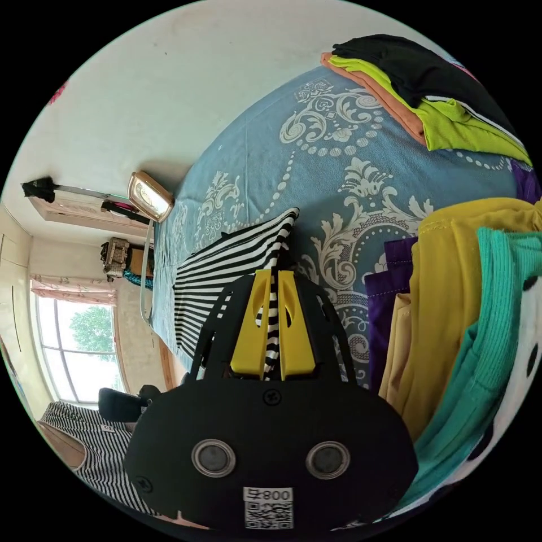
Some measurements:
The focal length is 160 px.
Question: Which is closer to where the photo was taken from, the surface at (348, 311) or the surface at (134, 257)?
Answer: surface at (348, 311)

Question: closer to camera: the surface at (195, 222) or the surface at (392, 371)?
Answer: surface at (392, 371)

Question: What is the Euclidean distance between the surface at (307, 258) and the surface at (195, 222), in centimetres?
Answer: 49.0

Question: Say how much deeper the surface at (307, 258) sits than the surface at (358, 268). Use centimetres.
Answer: 4.7

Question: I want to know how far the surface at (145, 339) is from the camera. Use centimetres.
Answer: 254.1

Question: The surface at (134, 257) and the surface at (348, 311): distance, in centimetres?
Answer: 287.5

